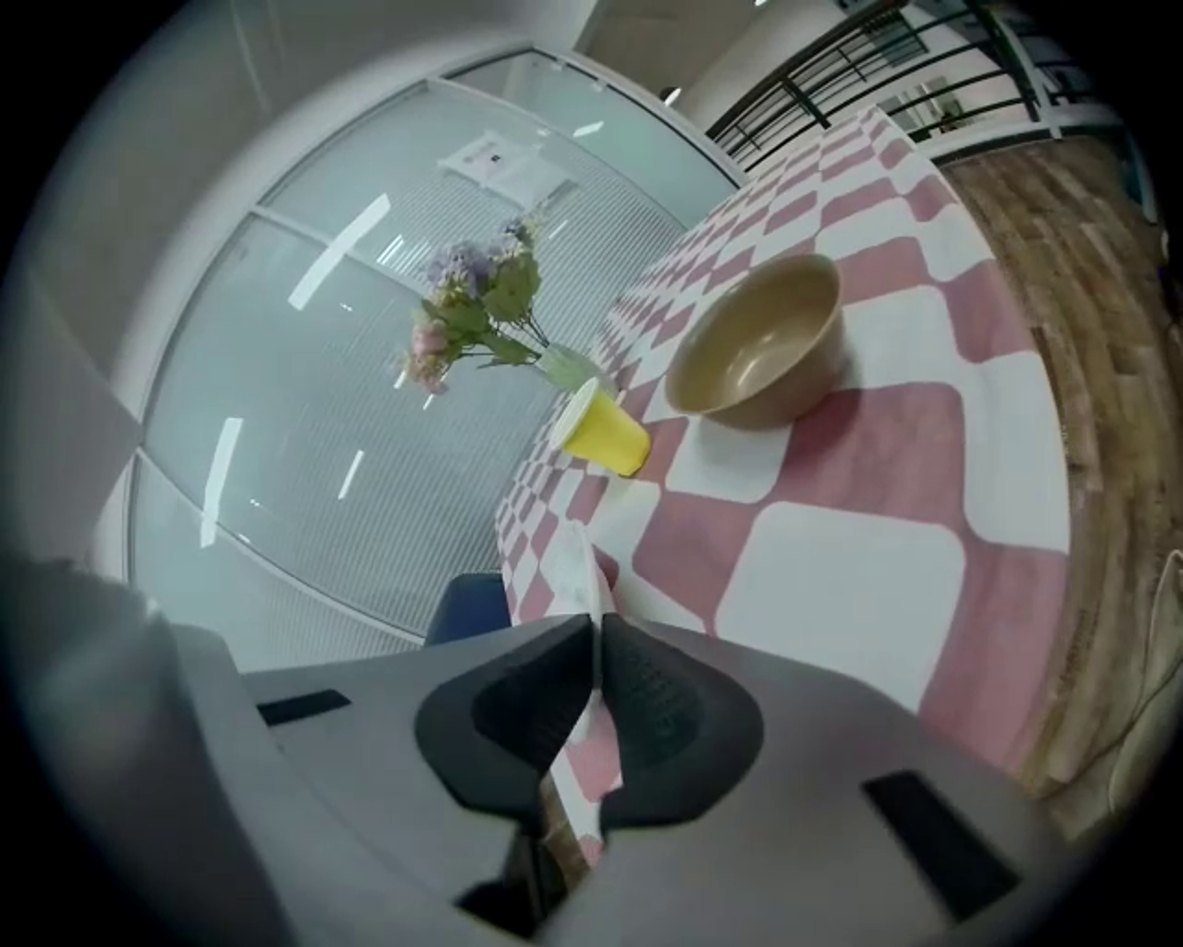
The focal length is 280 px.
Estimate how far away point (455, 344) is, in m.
0.354
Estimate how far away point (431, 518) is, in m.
0.899
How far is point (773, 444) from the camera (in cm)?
14.8
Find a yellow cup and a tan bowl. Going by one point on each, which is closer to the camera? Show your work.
Yellow cup: pixel (594, 430), depth: about 23.1 cm
Tan bowl: pixel (766, 354), depth: about 17.2 cm
Comparison: 17.2 < 23.1
Answer: tan bowl
